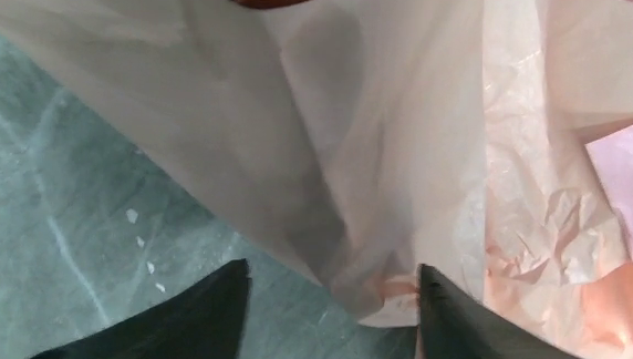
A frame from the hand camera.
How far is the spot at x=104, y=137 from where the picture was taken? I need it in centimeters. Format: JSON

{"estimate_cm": 16.2}

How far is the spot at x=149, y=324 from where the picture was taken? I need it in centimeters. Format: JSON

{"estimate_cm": 9.3}

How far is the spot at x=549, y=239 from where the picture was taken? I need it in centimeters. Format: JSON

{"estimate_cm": 17.1}

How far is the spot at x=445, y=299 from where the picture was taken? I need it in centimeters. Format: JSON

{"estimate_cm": 10.7}

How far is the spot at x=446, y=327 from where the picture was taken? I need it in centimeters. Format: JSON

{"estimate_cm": 9.8}

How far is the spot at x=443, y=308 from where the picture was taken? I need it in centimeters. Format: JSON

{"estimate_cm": 10.3}

